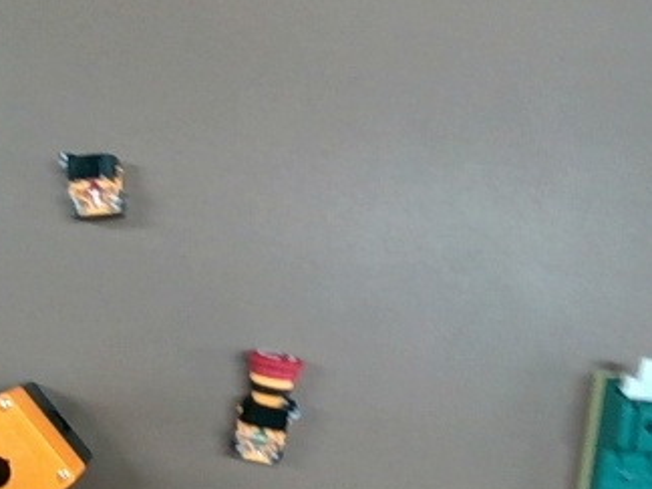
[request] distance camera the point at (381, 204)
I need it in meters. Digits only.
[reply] 0.562
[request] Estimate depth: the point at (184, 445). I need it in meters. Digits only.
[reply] 0.539
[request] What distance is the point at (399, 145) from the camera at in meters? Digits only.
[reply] 0.565
